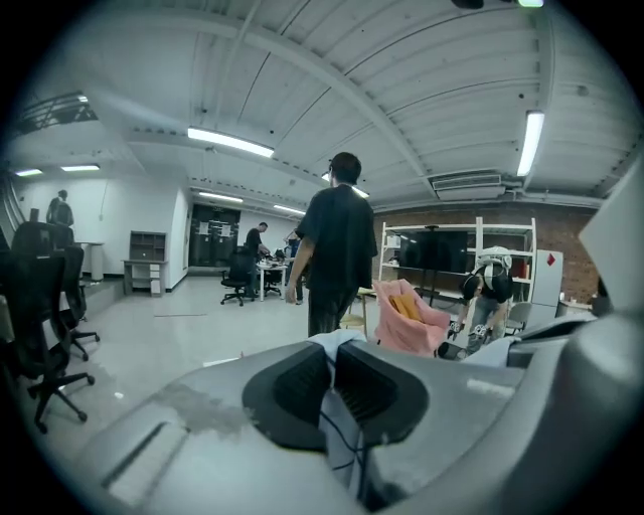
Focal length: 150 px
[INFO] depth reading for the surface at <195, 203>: 373 cm
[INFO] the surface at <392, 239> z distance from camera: 313 cm
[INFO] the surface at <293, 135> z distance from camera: 182 cm
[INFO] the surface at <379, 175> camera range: 274 cm
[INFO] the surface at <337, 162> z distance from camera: 88 cm
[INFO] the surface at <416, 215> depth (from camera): 322 cm
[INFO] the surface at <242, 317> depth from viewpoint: 204 cm
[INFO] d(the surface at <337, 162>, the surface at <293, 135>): 162 cm
